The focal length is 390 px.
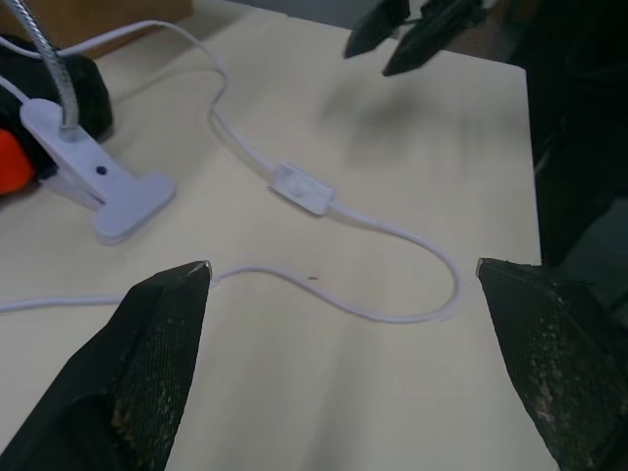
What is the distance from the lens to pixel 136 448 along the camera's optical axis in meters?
0.06

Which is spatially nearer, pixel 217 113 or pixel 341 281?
pixel 341 281

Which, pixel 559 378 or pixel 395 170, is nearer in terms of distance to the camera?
pixel 559 378

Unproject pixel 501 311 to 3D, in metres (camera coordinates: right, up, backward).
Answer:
(0.044, -0.017, -0.090)

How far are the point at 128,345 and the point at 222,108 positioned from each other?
379mm

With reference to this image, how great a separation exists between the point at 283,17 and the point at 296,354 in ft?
1.83

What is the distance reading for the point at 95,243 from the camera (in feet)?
0.90

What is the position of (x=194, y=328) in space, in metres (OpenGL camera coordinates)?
(-0.027, -0.021, -0.089)

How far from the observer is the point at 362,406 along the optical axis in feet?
0.69

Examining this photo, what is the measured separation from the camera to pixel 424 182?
352 millimetres

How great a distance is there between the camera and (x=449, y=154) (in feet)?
1.27

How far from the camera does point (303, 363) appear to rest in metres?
0.23

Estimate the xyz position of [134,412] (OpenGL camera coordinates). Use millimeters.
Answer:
(-28, -28, -60)

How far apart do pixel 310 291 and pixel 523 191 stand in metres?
0.23

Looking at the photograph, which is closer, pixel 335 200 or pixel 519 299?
pixel 519 299

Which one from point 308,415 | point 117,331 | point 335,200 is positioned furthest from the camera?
point 335,200

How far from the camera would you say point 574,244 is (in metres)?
0.90

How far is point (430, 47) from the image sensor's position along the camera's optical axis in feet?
0.94

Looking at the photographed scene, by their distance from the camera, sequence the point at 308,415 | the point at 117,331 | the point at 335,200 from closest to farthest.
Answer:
the point at 117,331, the point at 308,415, the point at 335,200

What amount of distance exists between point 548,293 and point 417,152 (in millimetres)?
330

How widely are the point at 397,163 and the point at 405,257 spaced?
116 mm

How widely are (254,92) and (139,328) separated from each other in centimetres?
40.7

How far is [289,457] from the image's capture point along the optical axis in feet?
0.63
